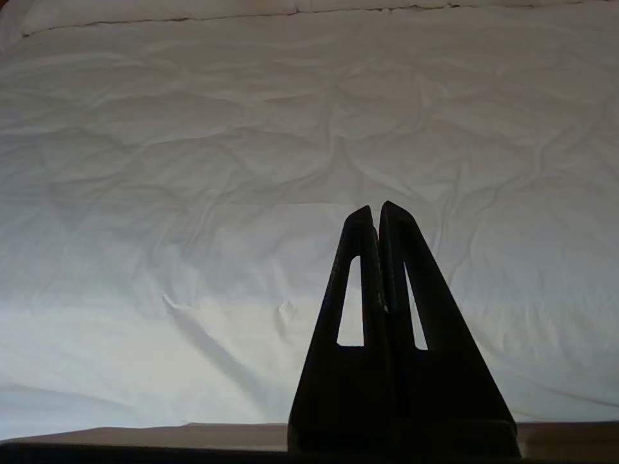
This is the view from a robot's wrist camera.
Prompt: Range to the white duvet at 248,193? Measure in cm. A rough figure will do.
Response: 54 centimetres, roughly.

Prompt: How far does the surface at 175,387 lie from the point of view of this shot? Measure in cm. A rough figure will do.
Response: I'd estimate 53 centimetres.

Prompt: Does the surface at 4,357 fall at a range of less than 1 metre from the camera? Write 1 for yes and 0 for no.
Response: 1

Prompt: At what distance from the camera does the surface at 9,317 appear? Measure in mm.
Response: Estimated at 492 millimetres.

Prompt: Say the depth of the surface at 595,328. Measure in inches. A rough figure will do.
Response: 17 inches or so.

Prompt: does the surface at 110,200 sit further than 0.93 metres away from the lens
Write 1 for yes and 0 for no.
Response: 0

